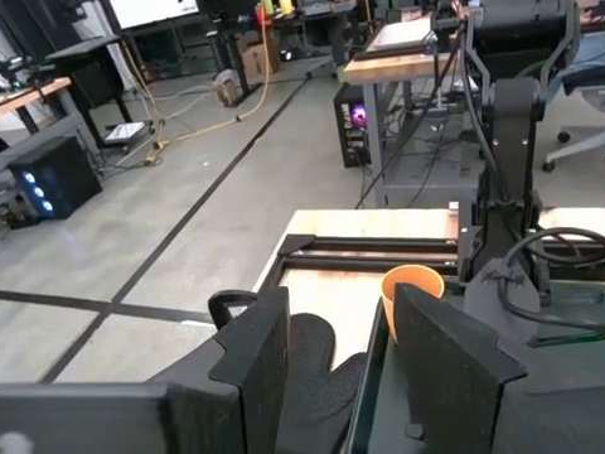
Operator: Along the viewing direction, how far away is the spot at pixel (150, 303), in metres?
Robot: About 2.148m.
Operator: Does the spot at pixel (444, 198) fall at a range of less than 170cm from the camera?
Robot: Nope.
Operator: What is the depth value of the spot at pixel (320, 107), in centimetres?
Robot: The depth is 413.9cm.
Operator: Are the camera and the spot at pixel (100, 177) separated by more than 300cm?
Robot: Yep.
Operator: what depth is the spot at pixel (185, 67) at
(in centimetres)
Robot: Estimated at 580.4cm.
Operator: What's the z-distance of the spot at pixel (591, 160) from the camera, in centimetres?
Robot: 233.9cm, roughly.
